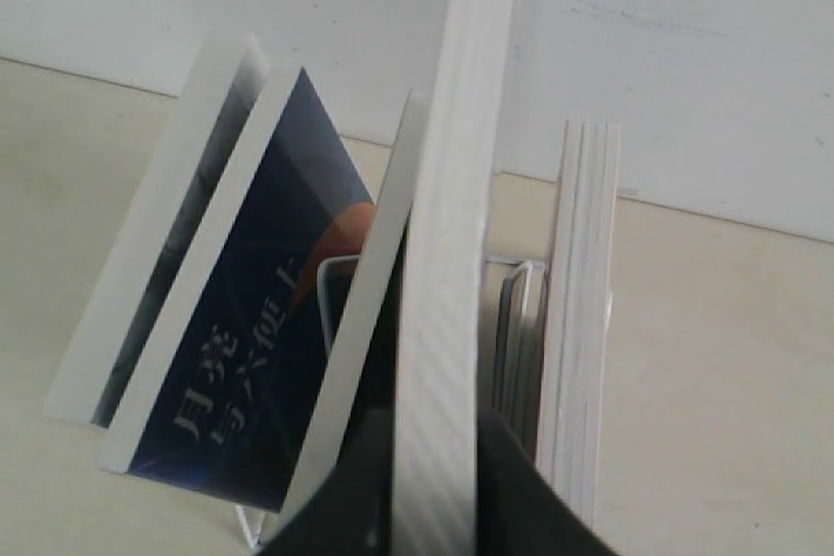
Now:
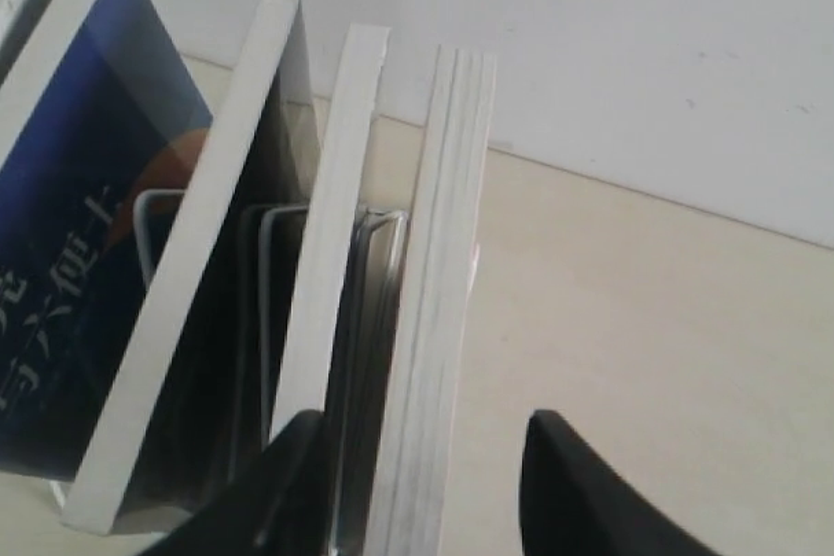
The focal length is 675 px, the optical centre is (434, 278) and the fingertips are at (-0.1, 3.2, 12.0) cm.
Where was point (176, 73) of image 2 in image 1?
[340, 159]
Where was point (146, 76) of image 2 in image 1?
[318, 165]
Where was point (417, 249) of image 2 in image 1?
[556, 300]
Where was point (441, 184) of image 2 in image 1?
[577, 240]
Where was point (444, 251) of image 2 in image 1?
[581, 301]
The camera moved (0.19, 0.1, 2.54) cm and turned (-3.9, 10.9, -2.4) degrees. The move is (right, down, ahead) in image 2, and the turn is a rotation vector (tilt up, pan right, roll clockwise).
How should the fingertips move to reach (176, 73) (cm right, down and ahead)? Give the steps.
Match in image 1: (340, 159)
Lens distortion: small, but there's too little parallax to triangulate reliably
Depth by eye ≈ 23.9 cm
Right of the camera = (x − centre x) × depth / focal length = (176 − 434) × 23.9 / 675 = -9.1 cm
Down from the camera = (y − centre y) × depth / focal length = (73 − 278) × 23.9 / 675 = -7.3 cm
Offset = (right, down, depth) − fingertips = (-9.1, -7.3, 23.9) − (-0.1, 3.2, 12.0) = (-9.0, -10.5, 11.9) cm
Would the fingertips close on that exact spot? no
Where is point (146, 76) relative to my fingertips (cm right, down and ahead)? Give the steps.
Match in image 1: (318, 165)
Lens distortion: small, but there's too little parallax to triangulate reliably
Depth by eye ≈ 22.0 cm
Right of the camera = (x − centre x) × depth / focal length = (146 − 434) × 22.0 / 675 = -9.4 cm
Down from the camera = (y − centre y) × depth / focal length = (76 − 278) × 22.0 / 675 = -6.6 cm
Offset = (right, down, depth) − fingertips = (-9.4, -6.6, 22.0) − (-0.1, 3.2, 12.0) = (-9.3, -9.8, 10.0) cm
Would the fingertips close on that exact spot? no
